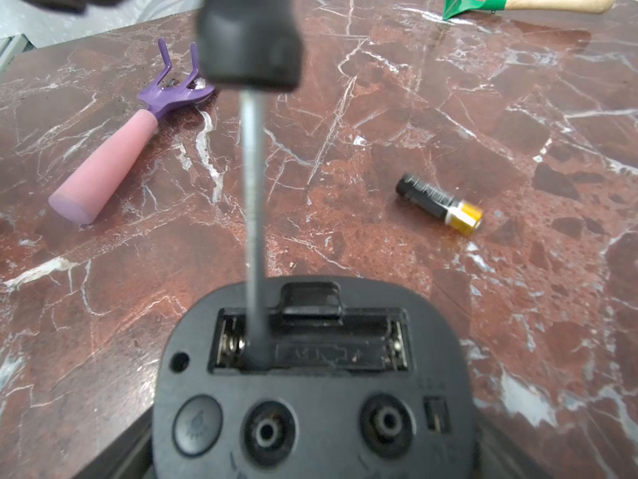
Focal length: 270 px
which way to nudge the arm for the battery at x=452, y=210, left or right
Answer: Right.
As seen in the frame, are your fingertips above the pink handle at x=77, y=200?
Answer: No.
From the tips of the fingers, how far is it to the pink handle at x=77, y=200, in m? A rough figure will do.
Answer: 0.19 meters.
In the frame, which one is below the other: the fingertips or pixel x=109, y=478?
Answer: Pixel x=109, y=478.
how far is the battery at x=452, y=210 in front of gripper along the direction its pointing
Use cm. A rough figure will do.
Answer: 8 centimeters.
